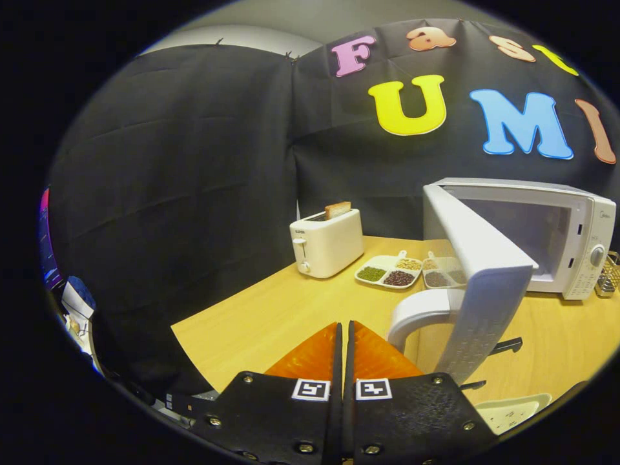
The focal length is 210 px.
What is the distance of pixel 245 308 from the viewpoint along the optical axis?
46.1 cm

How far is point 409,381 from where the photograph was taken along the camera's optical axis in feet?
0.19

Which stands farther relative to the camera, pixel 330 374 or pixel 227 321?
pixel 227 321

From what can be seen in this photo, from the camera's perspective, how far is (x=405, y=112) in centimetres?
60.8

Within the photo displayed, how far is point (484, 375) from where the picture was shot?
0.14 m

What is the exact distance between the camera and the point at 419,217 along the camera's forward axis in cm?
69.7

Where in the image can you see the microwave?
(566, 236)

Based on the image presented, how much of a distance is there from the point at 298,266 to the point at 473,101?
0.86 m

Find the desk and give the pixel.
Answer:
(266, 316)

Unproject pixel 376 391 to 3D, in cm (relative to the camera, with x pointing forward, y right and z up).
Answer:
(5.6, 2.1, -7.0)

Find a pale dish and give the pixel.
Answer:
(511, 413)

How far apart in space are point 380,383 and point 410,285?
42.0 centimetres

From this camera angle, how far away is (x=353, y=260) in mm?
620

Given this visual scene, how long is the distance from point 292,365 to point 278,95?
114.9 centimetres

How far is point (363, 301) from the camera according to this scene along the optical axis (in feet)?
1.37

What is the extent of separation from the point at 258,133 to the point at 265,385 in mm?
974

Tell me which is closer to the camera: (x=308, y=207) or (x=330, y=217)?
(x=330, y=217)

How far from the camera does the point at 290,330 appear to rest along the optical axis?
1.200 feet

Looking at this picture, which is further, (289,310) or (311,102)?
(311,102)

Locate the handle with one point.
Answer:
(421, 316)

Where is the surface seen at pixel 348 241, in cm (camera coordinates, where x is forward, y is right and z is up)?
(58.0, 10.6, -3.0)
